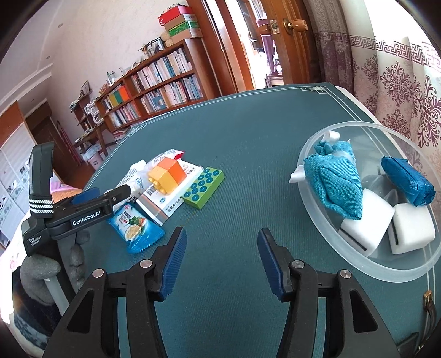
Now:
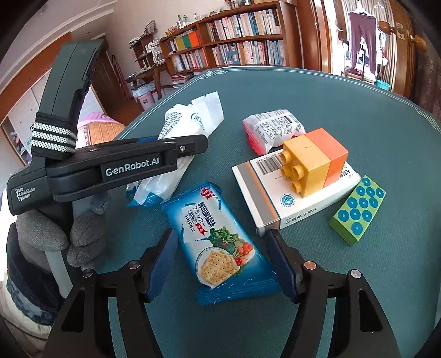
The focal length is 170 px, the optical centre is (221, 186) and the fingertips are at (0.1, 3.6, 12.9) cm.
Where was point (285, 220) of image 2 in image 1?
[165, 209]
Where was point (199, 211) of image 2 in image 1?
[124, 215]
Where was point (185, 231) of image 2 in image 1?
[119, 225]
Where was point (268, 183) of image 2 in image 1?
[154, 196]
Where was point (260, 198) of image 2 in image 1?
[151, 204]
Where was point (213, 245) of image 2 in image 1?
[130, 225]
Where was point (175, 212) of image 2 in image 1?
[114, 220]
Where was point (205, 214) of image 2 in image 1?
[126, 215]
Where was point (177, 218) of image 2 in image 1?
[115, 222]
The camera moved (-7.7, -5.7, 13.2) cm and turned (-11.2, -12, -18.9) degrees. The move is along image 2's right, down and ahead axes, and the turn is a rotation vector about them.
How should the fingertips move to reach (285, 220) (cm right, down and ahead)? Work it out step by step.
Match in image 1: (165, 209)
Lens distortion: too large to triangulate
Depth ~ 11.0 cm
Right of the camera ~ 4.5 cm
Down from the camera ~ 2.3 cm
Offset = (right, down, depth) - fingertips = (4.5, 2.3, 11.0) - (0.1, 3.6, 12.9) = (4.4, -1.3, -1.9) cm
Between the fingers? maybe
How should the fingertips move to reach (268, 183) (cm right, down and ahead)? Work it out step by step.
Match in image 1: (154, 196)
Lens distortion: too large to triangulate
Depth ~ 12.5 cm
Right of the camera = (x - centre x) * depth / focal length = (268 - 221) * 12.5 / 170 = 3.5 cm
Down from the camera = (y - centre y) * depth / focal length = (183 - 186) * 12.5 / 170 = -0.2 cm
Offset = (right, down, depth) - fingertips = (3.5, -0.2, 12.5) - (0.1, 3.6, 12.9) = (3.4, -3.8, -0.4) cm
Between the fingers? no
